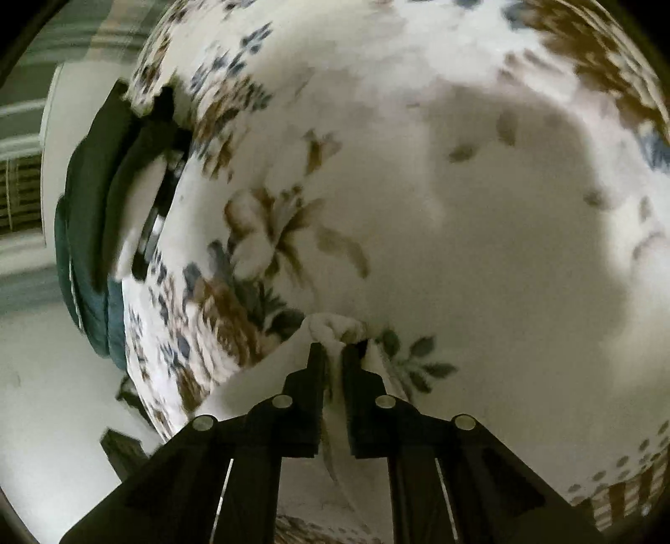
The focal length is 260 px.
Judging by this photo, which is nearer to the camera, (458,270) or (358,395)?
(358,395)

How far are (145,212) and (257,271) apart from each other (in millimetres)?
246

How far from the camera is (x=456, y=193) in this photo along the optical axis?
0.106m

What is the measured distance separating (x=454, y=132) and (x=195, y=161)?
0.879 ft

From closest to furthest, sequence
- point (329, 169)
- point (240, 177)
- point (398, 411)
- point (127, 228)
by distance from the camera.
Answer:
1. point (398, 411)
2. point (329, 169)
3. point (240, 177)
4. point (127, 228)

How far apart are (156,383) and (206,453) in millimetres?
592

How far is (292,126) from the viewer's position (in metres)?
0.152

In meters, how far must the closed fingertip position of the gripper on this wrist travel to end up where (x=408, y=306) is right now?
0.043

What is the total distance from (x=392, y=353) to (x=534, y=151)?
0.130 metres

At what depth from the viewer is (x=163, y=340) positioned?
0.362 meters

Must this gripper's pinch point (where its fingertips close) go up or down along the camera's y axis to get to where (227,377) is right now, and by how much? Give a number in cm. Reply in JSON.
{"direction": "down", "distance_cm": 6.5}

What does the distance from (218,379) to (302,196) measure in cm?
22.5

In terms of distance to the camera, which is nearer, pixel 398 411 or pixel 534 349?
pixel 398 411

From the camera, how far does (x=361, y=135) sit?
0.126 m

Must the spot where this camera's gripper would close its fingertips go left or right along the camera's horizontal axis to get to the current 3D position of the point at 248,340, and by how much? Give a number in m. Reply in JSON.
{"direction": "left", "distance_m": 0.077}

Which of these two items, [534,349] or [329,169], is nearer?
[534,349]

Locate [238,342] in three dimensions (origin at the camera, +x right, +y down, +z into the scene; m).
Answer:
(-0.090, 0.057, 0.221)

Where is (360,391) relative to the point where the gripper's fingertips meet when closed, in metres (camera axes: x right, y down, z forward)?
(0.007, 0.001, -0.046)

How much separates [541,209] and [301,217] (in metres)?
0.137

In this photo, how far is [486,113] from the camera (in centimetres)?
8.7

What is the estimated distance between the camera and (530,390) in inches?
3.71

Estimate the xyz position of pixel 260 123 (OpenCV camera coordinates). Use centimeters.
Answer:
(-6.0, -12.5, 17.0)

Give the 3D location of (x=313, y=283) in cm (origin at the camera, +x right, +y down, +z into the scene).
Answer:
(-1.4, 0.1, 16.1)

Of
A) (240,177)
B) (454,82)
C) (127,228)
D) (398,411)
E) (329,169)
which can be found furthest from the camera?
(127,228)

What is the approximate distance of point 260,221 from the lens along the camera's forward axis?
184 mm

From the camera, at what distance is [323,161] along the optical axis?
14.3cm

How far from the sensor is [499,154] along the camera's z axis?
0.090 meters
